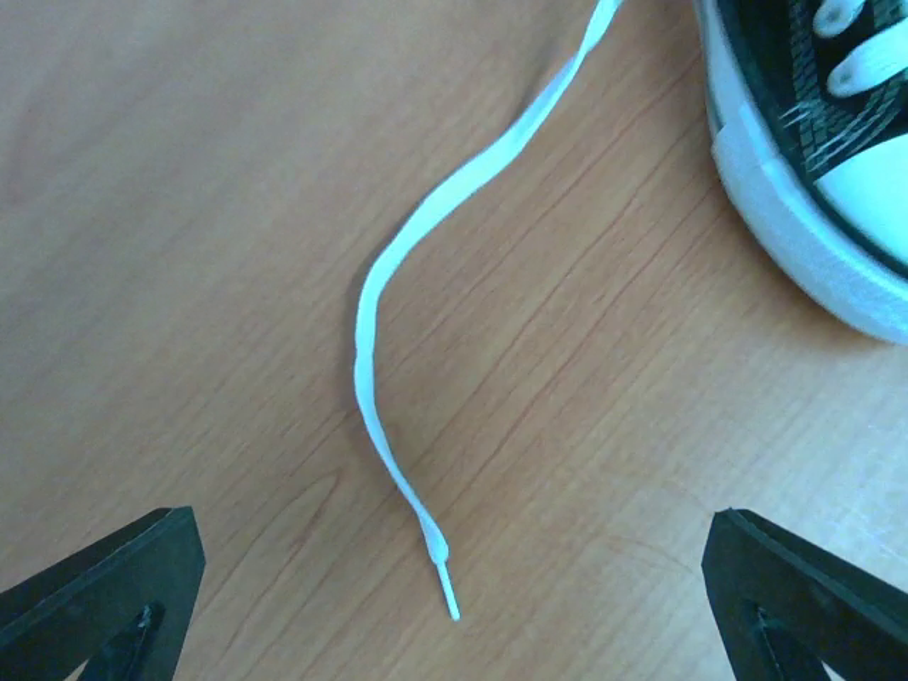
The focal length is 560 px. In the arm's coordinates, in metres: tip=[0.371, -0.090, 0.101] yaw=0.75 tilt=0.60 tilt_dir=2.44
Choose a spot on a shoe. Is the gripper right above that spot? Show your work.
Shoe: pixel (805, 74)
Spot straight below the gripper: (474, 492)
Offset right in the picture ≈ 0.096 m
Offset up in the picture ≈ 0.119 m
Picture right, in the arm's axes = (cos(yaw), sin(yaw)) = (cos(0.75), sin(0.75)) = (0.732, 0.682)
Picture up, in the arm's axes = (-sin(yaw), cos(yaw)) = (-0.682, 0.732)
Move = offset right × picture right + offset up × picture up = 0.096 × (0.732, 0.682) + 0.119 × (-0.682, 0.732) = (-0.011, 0.153) m
New position = tip + move = (0.371, -0.090) + (-0.011, 0.153) = (0.360, 0.063) m
Length of the move = √((-0.011)² + 0.153²) = 0.153 m
Lined up (within 0.02 m)? 0.153 ≥ 0.02, so no
